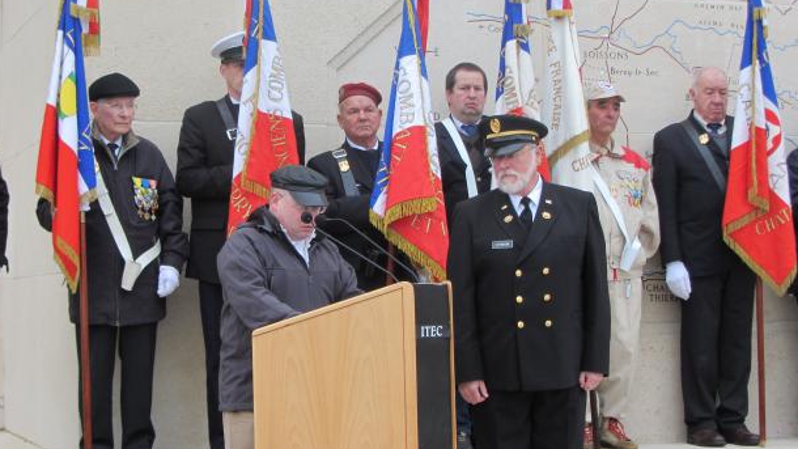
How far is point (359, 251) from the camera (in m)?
5.04
